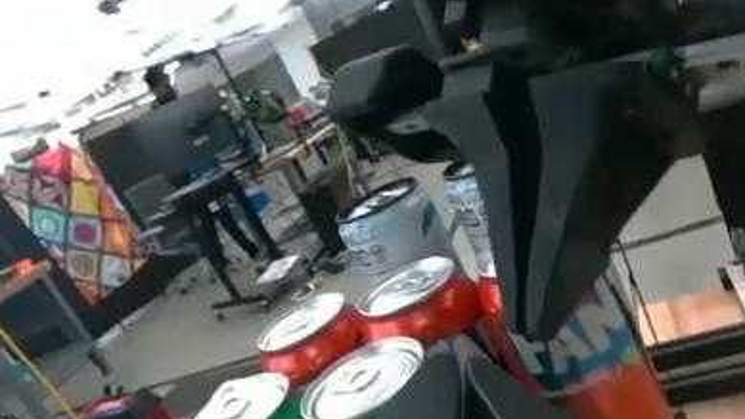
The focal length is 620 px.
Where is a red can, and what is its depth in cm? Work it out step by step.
Position in the image: (422, 305)
Edges: (362, 326), (471, 285)
Span in the image = √((471 − 362)² + (326 − 285)²) = 116 px
Real span ≈ 5.7 cm
Distance from the camera = focal length × real span ÷ span in the image = 620 × 5.7 ÷ 116 = 30.5 cm
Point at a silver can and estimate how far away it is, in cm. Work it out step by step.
Position in the image: (391, 230)
Edges: (349, 251), (437, 211)
Span in the image = √((437 − 349)² + (251 − 211)²) = 97 px
Real span ≈ 5.5 cm
Distance from the camera = focal length × real span ÷ span in the image = 620 × 5.5 ÷ 97 = 35.2 cm
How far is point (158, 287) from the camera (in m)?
5.470
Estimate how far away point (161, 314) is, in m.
5.172
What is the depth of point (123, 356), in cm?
461.5
